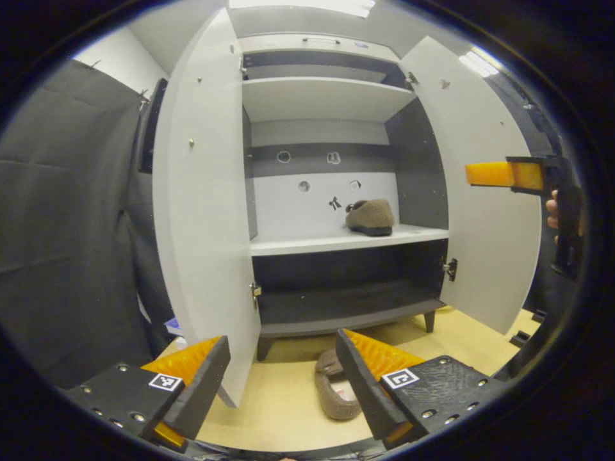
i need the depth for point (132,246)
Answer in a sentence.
The camera is 0.739 meters from point (132,246).
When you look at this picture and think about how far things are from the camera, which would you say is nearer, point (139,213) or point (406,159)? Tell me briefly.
Should be point (406,159).
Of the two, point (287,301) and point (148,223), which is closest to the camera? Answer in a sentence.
Point (287,301) is the nearer one.
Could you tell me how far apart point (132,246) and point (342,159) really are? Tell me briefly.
1.052 meters or so.
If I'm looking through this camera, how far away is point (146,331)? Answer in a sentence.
It's roughly 0.727 meters from the lens.
